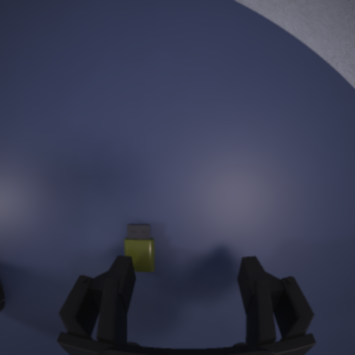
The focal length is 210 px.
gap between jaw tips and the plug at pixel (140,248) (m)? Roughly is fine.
about 0.03 m

